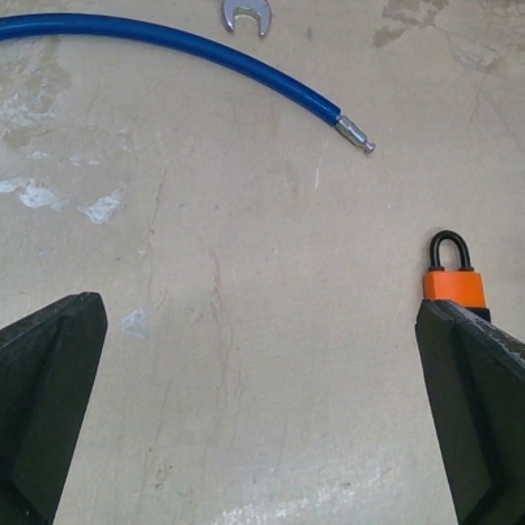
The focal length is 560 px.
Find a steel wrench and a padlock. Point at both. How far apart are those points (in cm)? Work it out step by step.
Steel wrench: pixel (244, 3), depth: about 38.4 cm
Padlock: pixel (455, 286), depth: about 38.2 cm
Offset in the image plane: about 24.1 cm
Depth offset = 38.4 - 38.2 = 0.2 cm
Total distance = sqrt(offset in the image plane^2 + depth offset^2) = sqrt(24.1^2 + 0.2^2) = 24.1 cm
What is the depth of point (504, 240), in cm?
43.3
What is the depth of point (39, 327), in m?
0.112
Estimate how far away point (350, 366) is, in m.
0.367
